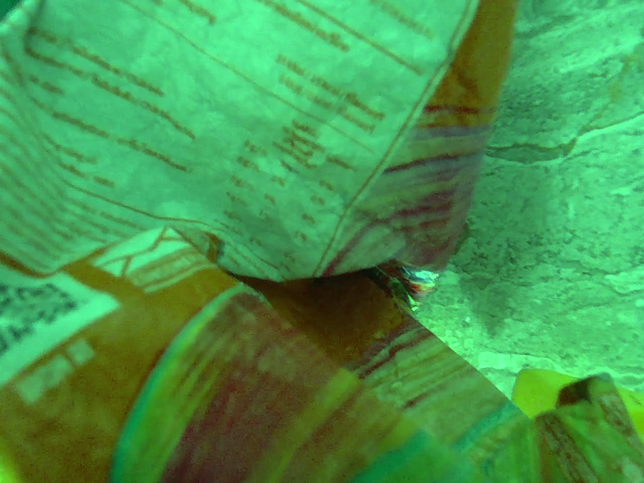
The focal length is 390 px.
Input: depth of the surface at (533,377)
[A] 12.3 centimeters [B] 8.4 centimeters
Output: B
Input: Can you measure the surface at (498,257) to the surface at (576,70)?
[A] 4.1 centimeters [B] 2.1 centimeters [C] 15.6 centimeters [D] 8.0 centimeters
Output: A
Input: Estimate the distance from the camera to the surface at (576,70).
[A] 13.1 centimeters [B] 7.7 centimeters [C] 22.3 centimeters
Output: B
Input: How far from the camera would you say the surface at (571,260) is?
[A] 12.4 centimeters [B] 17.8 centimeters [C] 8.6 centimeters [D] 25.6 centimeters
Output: C
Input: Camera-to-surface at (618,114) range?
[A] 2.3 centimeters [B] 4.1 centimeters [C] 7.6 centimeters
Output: C
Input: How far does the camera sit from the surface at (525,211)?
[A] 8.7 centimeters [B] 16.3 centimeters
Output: A
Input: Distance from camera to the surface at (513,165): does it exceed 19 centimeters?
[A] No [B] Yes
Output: A
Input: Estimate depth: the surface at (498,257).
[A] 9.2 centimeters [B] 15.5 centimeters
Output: A
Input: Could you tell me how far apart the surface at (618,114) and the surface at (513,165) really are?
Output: 2.0 centimeters
